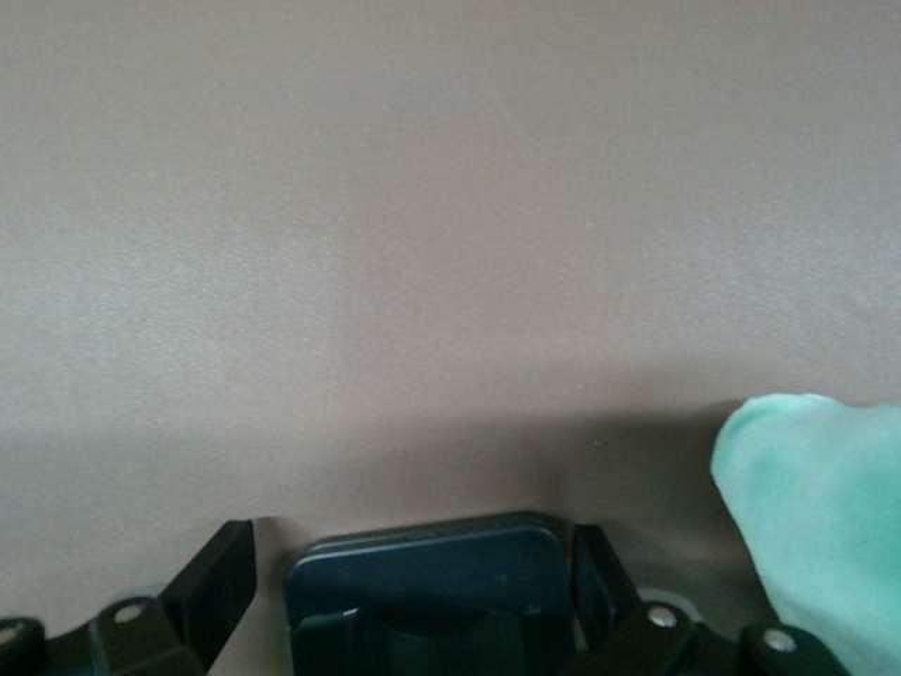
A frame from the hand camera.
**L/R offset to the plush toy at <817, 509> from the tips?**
right by 8.4 cm

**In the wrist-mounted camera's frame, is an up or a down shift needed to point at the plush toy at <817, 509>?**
up

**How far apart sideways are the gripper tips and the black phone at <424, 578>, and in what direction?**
right by 0.3 cm

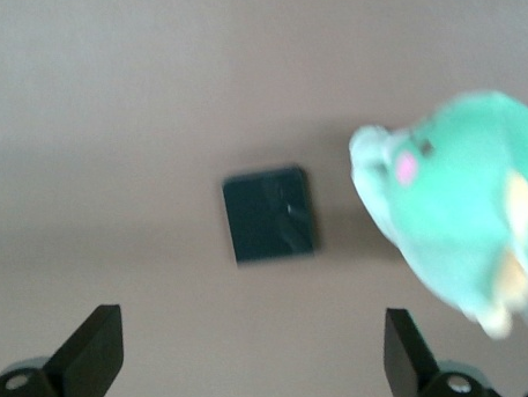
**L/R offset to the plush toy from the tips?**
right by 10.6 cm

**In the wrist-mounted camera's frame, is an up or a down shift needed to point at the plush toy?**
up

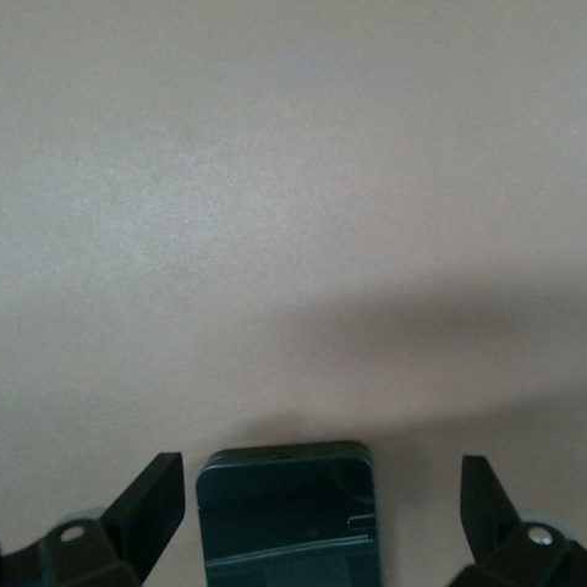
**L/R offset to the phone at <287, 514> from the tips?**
left by 1.7 cm

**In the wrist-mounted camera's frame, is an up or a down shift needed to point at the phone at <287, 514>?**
down

